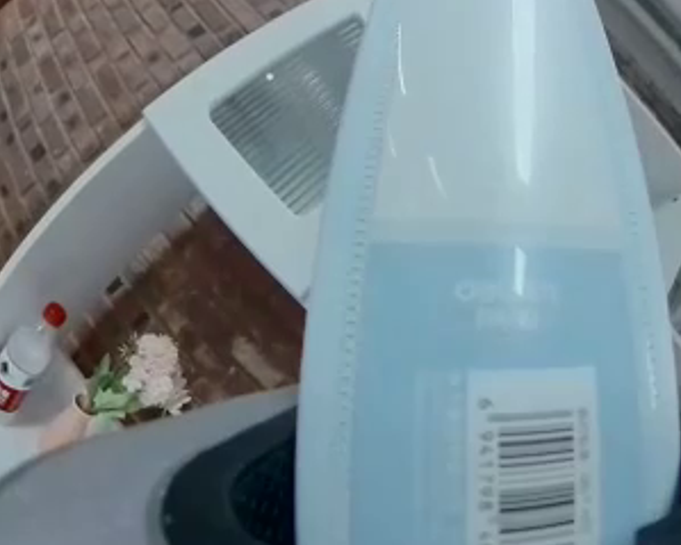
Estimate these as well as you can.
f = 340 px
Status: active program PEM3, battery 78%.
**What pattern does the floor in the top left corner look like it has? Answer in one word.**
Brick

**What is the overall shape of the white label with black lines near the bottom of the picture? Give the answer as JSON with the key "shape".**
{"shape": "rectangle"}

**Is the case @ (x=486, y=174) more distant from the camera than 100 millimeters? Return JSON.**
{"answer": false}

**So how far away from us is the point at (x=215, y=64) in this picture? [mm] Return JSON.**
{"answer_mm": 395}

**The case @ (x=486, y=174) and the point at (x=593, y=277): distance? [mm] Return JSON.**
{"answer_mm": 36}

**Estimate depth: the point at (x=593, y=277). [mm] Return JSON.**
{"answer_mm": 64}

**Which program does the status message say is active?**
The active program is PEM3.

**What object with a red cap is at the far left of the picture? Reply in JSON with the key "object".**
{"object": "bottle"}

